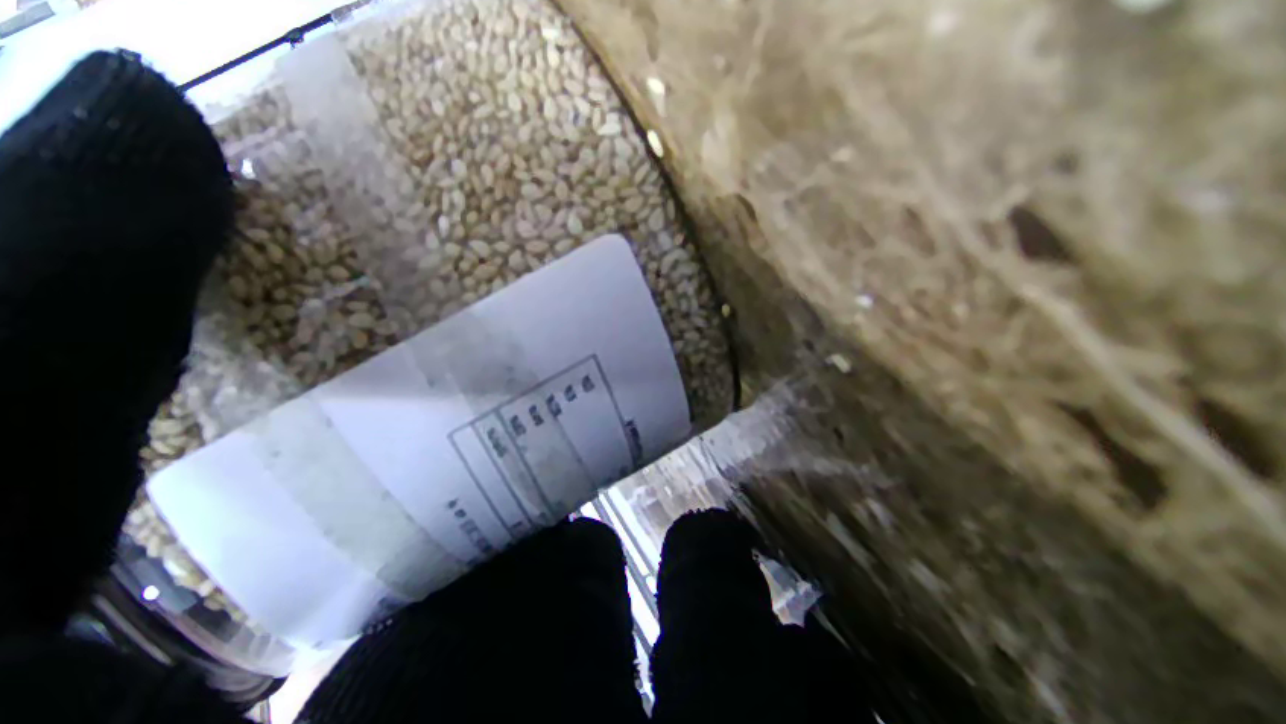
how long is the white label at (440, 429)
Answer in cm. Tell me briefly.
close to 6.1 cm
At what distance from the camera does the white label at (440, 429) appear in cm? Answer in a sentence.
The white label at (440, 429) sits about 9.5 cm away.
